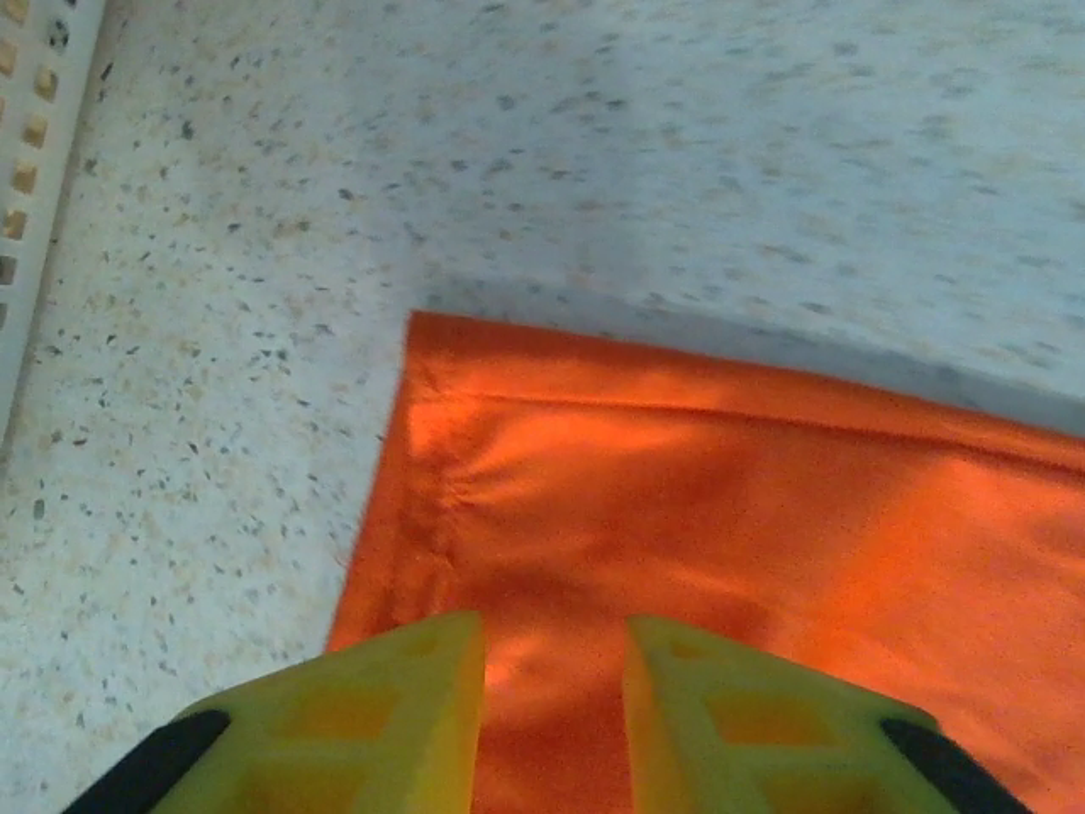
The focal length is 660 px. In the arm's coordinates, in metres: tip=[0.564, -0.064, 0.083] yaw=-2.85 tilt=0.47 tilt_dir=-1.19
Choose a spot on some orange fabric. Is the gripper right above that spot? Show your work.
Orange fabric: pixel (573, 484)
Going straight down, the gripper lands at: (566, 550)
Gap right in the picture ≈ 0.002 m
Gap up in the picture ≈ 0.016 m
Picture right, in the arm's axes = (cos(yaw), sin(yaw)) = (cos(-2.85), sin(-2.85)) = (-0.958, -0.287)
Picture up, in the arm's axes = (-sin(yaw), cos(yaw)) = (0.287, -0.958)
Move = gap right · picture right + gap up · picture up = 0.002 · (-0.958, -0.287) + 0.016 · (0.287, -0.958) = (0.003, -0.016) m
Target = tip + move = (0.564, -0.064) + (0.003, -0.016) = (0.567, -0.080) m
Distance to move = √(0.003² + (-0.016)²) = 0.016 m
Lined up (within 0.02 m)? 0.016 < 0.02, so yes
